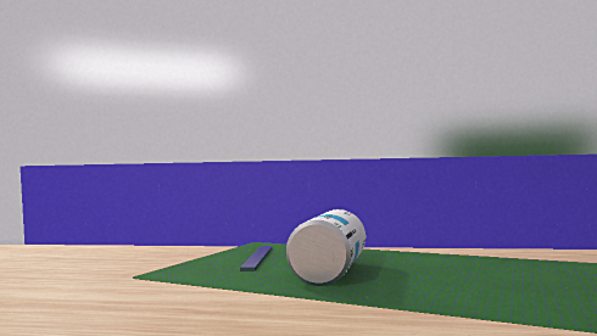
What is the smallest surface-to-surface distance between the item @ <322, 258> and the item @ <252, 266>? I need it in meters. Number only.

0.059

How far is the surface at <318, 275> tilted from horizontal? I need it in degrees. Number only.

89

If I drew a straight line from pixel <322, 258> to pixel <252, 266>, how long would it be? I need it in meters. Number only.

0.118

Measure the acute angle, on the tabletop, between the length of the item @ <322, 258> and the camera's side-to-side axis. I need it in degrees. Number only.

74

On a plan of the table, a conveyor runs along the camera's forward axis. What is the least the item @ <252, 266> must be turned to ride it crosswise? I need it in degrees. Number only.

85

